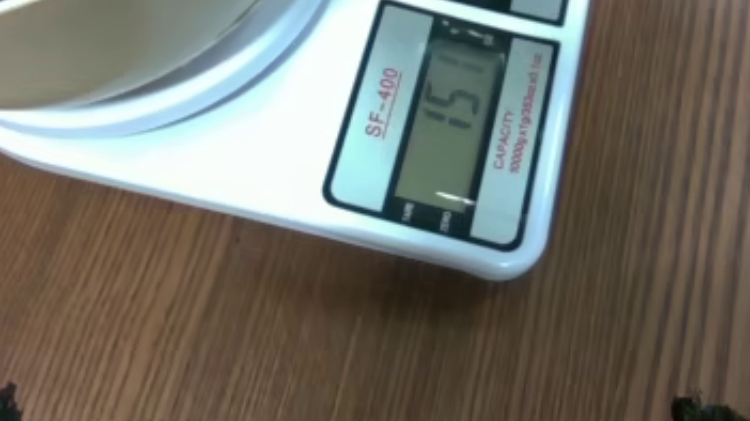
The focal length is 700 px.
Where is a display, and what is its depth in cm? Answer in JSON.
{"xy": [441, 157], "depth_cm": 19.6}
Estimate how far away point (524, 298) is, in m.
0.199
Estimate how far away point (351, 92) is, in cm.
20.2
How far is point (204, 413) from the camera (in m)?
0.196
